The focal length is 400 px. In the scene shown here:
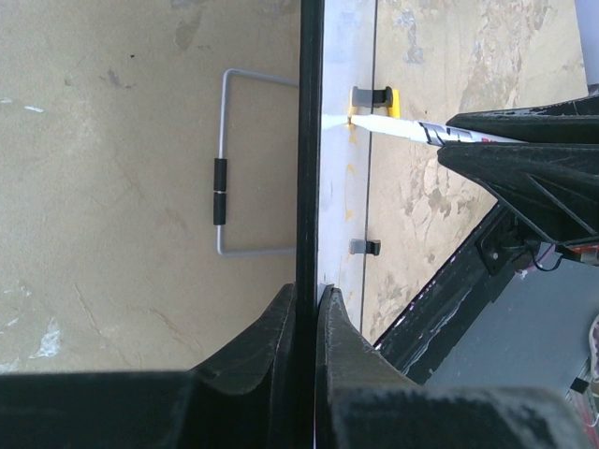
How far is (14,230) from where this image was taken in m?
0.276

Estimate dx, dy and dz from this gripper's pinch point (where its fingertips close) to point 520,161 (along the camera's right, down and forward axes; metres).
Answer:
(0.090, -0.052, 0.015)

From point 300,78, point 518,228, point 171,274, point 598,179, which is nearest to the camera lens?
point 300,78

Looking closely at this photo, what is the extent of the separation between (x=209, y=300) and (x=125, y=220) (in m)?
0.097

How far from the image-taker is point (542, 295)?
26.01 inches

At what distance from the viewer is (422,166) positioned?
0.464m

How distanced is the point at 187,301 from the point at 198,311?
0.045 feet

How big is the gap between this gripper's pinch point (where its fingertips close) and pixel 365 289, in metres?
0.314

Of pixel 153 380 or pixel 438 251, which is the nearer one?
pixel 153 380

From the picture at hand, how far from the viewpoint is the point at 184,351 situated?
350 mm

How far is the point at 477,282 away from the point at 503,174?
42.0 cm

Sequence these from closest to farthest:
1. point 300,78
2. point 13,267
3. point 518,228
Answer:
point 300,78 → point 13,267 → point 518,228

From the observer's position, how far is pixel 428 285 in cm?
50.6

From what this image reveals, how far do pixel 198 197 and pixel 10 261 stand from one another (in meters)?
0.131

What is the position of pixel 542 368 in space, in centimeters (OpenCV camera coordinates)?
(45.3, 26.8, 70.8)

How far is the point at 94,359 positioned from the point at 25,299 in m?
0.066

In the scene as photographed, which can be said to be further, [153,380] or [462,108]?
[462,108]

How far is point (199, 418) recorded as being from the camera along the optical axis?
0.040 metres

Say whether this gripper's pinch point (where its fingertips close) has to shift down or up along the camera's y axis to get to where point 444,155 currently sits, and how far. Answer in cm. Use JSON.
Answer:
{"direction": "up", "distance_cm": 5.8}

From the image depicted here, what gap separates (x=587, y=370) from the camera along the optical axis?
0.820 m

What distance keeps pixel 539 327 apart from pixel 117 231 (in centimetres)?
69.3

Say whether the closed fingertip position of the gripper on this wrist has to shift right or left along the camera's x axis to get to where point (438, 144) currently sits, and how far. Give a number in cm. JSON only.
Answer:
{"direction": "right", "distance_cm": 6.0}

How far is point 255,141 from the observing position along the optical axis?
35.2cm

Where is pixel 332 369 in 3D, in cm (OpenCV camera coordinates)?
(0.6, 2.7, 7.5)

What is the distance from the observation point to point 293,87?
362 mm

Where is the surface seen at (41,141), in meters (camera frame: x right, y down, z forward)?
(-0.168, -0.054, 0.275)

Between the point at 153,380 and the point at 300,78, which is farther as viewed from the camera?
the point at 300,78
